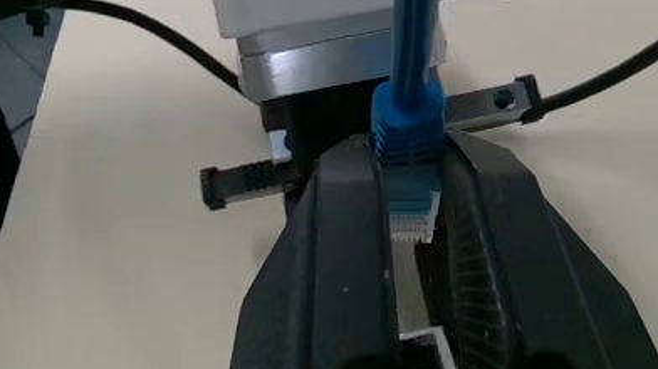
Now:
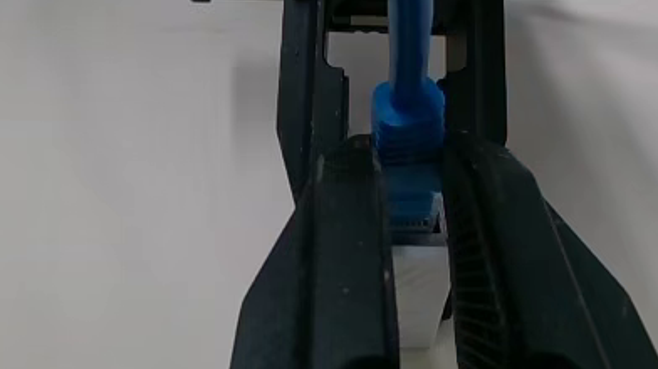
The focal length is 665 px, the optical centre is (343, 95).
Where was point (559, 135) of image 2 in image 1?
hidden
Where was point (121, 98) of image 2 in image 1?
[167, 307]
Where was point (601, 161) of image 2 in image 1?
hidden
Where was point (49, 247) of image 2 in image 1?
out of view
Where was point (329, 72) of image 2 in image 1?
hidden
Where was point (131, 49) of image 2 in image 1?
[166, 261]
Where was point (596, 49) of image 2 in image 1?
[544, 169]
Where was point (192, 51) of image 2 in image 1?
[216, 251]
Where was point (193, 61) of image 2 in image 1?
[219, 260]
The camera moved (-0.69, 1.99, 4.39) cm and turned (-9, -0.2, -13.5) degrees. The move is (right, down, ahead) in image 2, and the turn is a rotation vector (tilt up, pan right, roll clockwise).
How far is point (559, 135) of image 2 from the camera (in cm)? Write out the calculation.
In image 1: hidden, so can't triangulate
Depth ~ 18.1 cm
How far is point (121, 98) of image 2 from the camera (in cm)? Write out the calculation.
In image 1: (167, 307)
Lens distortion: small
Corrected for the turn = (167, 307) rotated by (9, 0.2, 13.5) degrees = (144, 153)
Parallax in y = 153 - 98 = 55 px
Pixels from centre = 153 - 95 = 58 px
Depth = (focal length * move down - pixels from centre * move ahead) / parallax = (665 * 1.99 - 58 * 4.39) / 55 = (1323.35 - 254.62) / 55 = 1068.73 / 55 = 19.4 cm
